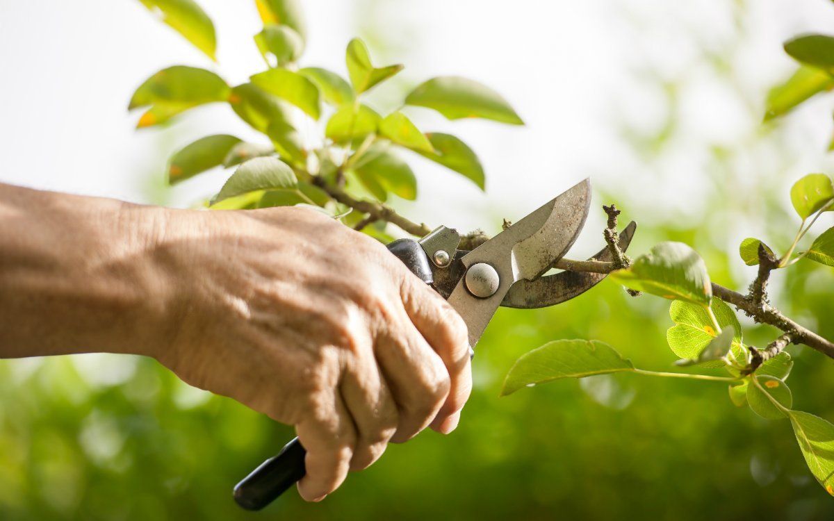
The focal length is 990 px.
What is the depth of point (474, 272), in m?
0.454
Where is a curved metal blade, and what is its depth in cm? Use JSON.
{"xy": [522, 253], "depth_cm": 45.3}
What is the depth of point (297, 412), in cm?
38.3
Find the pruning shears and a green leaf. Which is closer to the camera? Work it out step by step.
Pruning shears: at (471, 296), depth ≈ 45.7 cm
Green leaf: at (564, 363), depth ≈ 40.3 cm
Depths: 40.3 < 45.7
Closer to the camera: green leaf
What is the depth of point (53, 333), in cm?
36.7
